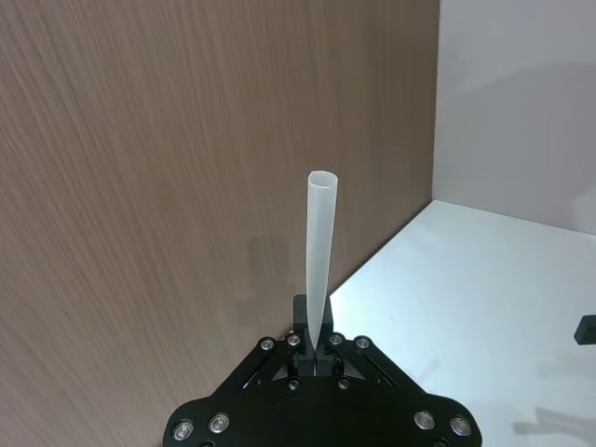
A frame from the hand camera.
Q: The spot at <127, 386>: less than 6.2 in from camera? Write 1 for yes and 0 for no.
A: 0
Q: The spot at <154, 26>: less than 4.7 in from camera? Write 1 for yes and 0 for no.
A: 0
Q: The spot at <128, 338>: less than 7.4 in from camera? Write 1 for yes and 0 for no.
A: 0
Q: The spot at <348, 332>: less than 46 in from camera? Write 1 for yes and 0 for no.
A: 1
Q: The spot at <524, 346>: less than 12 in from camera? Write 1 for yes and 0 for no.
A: 0
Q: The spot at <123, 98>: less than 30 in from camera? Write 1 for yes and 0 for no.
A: 1
